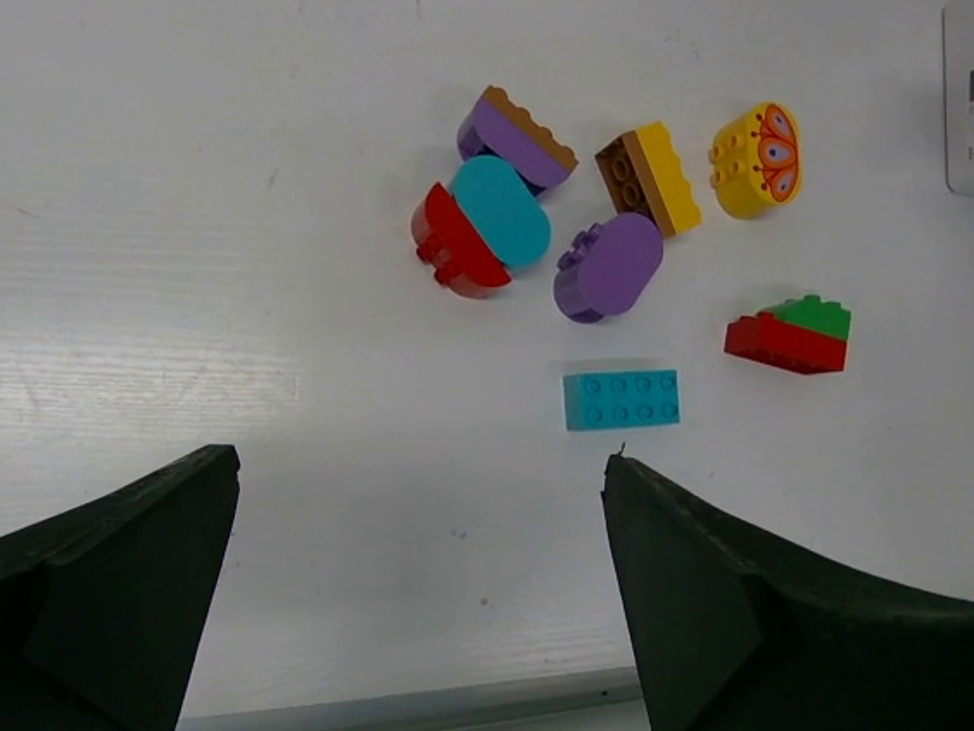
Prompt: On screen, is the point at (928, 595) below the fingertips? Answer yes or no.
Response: Yes

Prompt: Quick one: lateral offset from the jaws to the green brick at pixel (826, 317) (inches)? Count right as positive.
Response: 9.3

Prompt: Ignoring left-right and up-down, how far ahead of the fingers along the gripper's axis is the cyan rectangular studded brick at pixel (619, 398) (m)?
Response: 0.156

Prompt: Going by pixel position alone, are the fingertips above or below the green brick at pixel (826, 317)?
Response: Below

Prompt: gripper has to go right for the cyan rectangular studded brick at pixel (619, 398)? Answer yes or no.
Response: Yes

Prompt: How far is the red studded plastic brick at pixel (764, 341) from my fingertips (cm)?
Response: 31.6

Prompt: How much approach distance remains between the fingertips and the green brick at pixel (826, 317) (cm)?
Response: 21.3

